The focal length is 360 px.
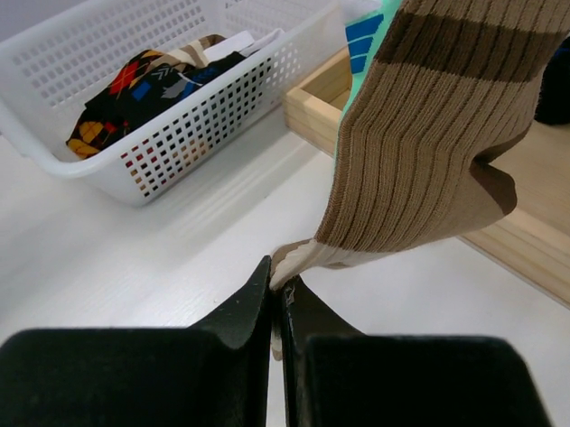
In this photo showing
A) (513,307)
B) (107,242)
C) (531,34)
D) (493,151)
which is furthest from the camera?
(107,242)

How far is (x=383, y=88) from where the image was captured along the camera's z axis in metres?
0.093

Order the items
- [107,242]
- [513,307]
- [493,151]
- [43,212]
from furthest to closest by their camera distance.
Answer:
[43,212]
[107,242]
[513,307]
[493,151]

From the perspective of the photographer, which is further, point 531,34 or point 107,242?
point 107,242

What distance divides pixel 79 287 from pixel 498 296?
360 mm

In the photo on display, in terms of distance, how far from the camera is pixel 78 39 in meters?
0.425

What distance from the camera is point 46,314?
1.013 ft

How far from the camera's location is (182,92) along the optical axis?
1.197 ft

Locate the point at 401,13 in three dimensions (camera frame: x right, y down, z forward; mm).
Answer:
(28, -47, 83)

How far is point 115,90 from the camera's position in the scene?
17.68 inches

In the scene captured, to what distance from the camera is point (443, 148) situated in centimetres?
10.4

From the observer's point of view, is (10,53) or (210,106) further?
(10,53)

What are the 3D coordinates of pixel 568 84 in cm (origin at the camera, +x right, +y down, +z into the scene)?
(27.6, -12.6, 34.2)

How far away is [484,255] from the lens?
296 mm

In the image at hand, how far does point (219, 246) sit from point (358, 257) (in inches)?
9.44

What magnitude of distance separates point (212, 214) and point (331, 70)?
0.206 meters

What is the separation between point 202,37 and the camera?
0.527 m

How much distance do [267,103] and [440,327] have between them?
0.949 feet

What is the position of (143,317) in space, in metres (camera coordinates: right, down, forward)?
(-0.120, 0.088, 0.298)

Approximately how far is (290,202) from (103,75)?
0.312 meters

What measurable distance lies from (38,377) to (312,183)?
1.111ft

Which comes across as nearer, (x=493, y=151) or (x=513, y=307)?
(x=493, y=151)

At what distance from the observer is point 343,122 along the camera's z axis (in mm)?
98
